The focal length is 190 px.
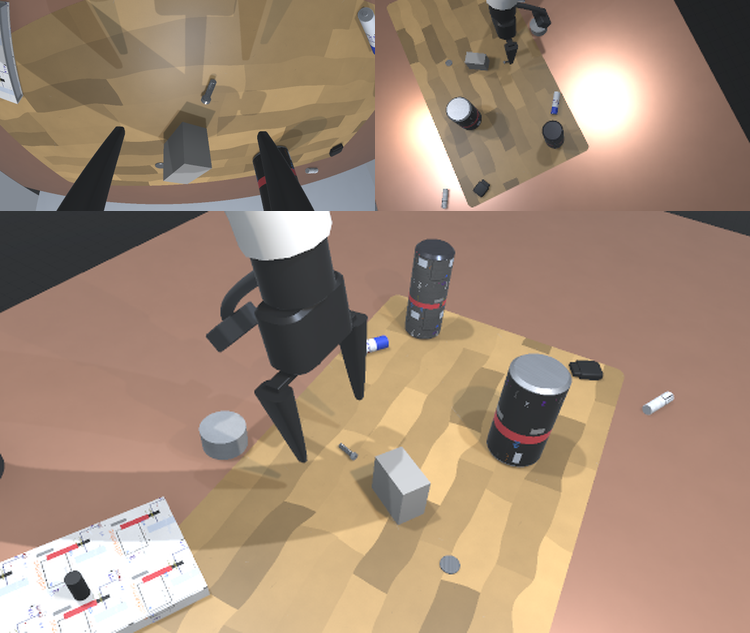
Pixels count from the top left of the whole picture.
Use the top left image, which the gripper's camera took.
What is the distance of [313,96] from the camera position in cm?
18.9

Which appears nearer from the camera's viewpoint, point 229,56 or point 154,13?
point 154,13

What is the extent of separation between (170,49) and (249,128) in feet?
0.481

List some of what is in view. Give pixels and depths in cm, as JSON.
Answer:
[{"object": "bolt", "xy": [209, 92], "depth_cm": 16.8}, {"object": "plug", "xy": [335, 150], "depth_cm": 31.0}, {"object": "block", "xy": [186, 154], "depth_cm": 18.3}, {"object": "coin", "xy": [159, 165], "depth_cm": 29.0}, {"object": "battery", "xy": [368, 24], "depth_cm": 10.0}]

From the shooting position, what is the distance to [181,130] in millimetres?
203

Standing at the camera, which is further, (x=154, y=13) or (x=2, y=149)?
(x=2, y=149)

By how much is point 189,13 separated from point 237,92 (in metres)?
0.094

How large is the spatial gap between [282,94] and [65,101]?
24.0 cm

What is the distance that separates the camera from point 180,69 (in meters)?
0.156

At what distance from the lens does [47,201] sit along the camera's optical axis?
0.578m

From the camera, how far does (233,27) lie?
0.422 feet

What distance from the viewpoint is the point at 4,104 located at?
16.9 cm

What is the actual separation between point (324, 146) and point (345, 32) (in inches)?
10.55

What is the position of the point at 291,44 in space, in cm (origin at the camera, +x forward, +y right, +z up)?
(14.0, 9.1, 5.3)

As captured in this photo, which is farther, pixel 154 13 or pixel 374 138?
pixel 374 138

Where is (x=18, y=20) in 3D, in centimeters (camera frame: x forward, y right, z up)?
(10.0, -14.5, 7.3)

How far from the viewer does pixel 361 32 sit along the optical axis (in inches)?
4.80

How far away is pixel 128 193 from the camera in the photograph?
1.395 feet
